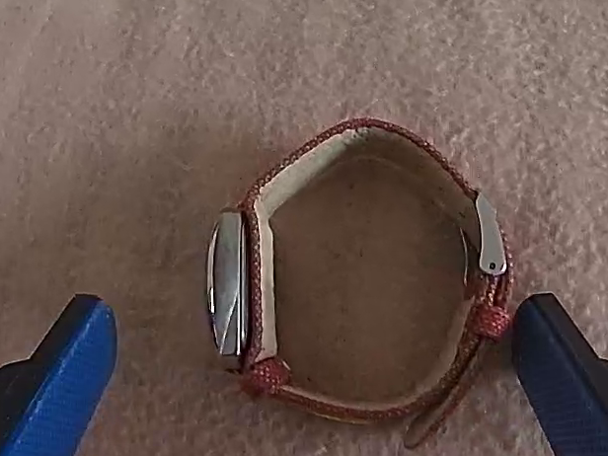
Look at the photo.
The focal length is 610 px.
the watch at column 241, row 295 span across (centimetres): 5.6
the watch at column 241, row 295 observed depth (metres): 0.106
